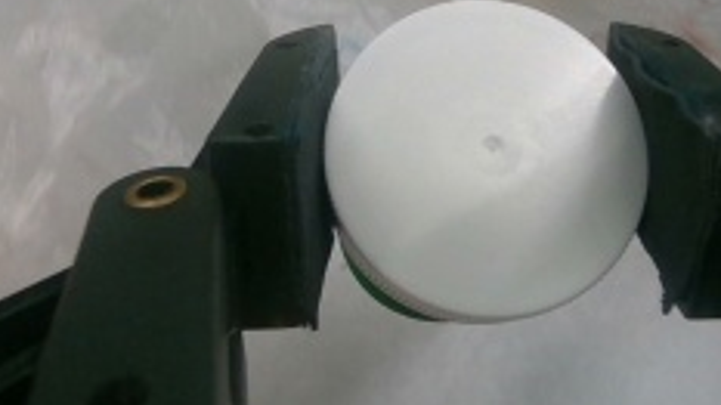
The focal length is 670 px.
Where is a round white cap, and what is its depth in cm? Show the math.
Pixel: (487, 143)
Edges: (326, 160), (645, 160)
Span in the image = 645 - 326 = 319 px
True span ≈ 4.5 cm
Distance = focal length · true span / span in the image = 670 · 4.5 / 319 = 9.5 cm
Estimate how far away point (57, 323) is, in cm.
5.7
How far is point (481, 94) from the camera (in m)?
0.097
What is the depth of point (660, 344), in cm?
20.4
